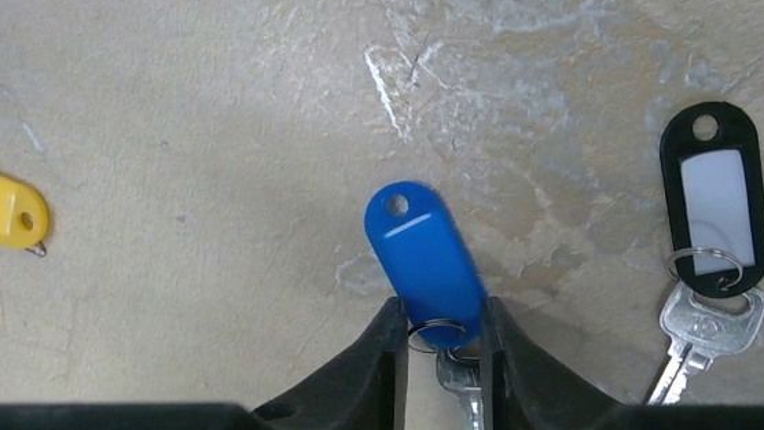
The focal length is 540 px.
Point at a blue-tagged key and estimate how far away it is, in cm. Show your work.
Pixel: (417, 242)
Opposite edges: (389, 186), (467, 342)
Apparent size = √((467 - 389)² + (342 - 186)²) = 174 px
Actual size ≈ 4.8 cm
Distance = focal length · actual size / apparent size = 540 · 4.8 / 174 = 14.9 cm
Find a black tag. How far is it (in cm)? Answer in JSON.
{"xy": [682, 143], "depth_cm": 12.9}
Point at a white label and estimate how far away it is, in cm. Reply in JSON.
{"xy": [716, 194], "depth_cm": 13.0}
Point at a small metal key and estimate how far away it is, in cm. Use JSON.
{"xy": [706, 333], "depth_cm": 14.2}
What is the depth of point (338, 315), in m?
0.163
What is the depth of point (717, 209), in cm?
13.1
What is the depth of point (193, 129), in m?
0.155
